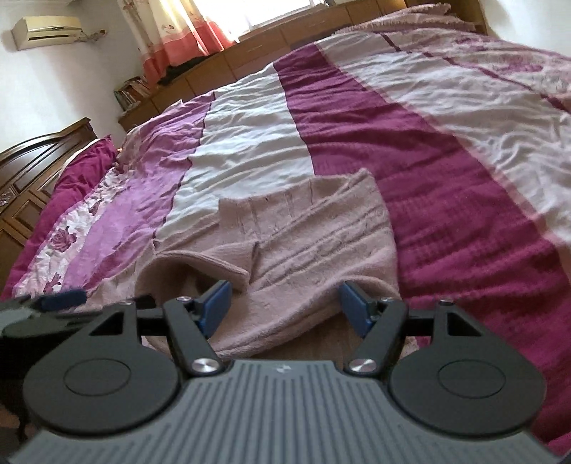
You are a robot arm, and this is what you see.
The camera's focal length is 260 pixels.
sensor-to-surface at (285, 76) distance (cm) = 82.9
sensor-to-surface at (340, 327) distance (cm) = 16.9
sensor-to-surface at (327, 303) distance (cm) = 16.5
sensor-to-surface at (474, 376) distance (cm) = 4.2
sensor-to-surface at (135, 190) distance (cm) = 74.7
